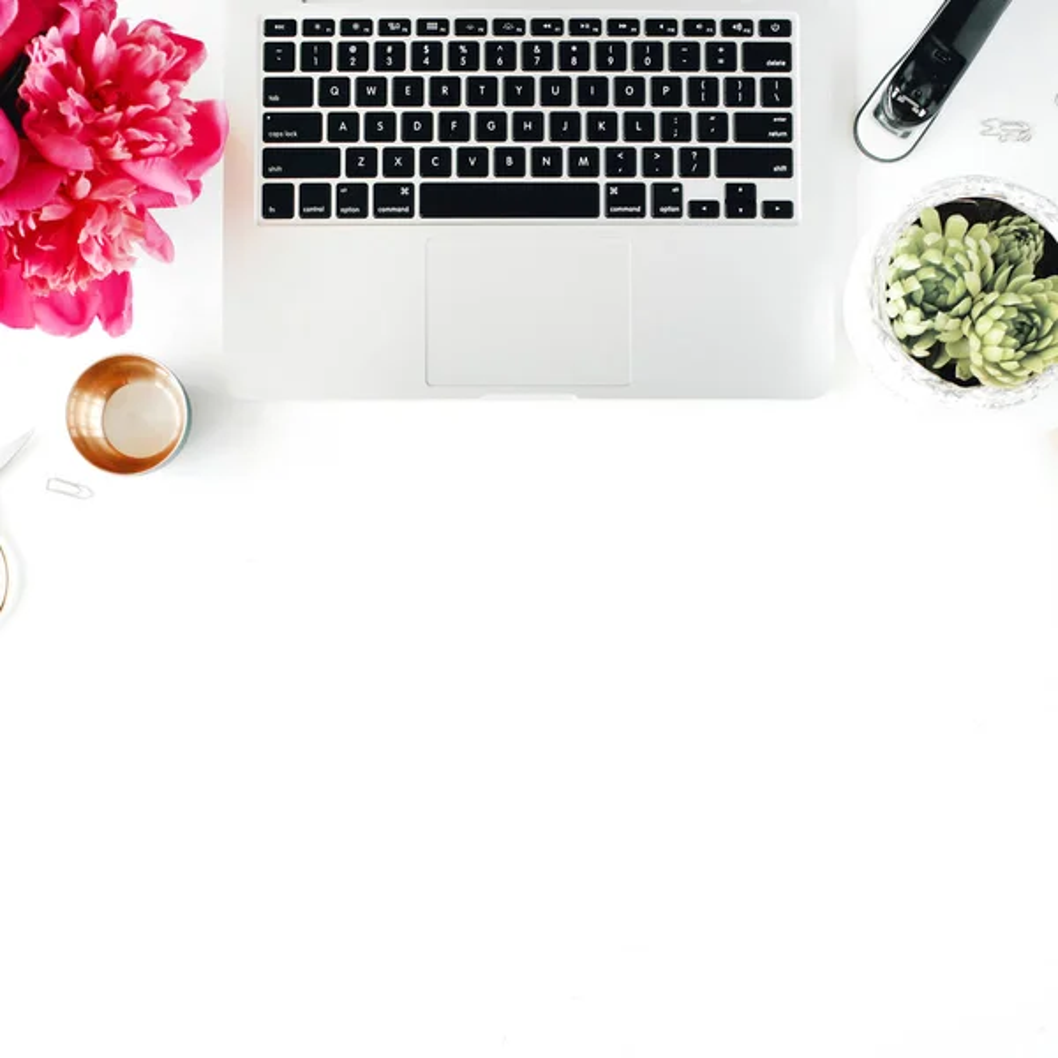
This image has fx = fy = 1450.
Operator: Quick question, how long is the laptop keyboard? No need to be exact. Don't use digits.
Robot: Twenty-seven centimetres.
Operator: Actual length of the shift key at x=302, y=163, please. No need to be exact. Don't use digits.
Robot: Four centimetres.
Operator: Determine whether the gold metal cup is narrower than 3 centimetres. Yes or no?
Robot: No.
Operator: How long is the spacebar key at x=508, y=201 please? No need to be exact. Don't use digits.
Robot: Nine centimetres.
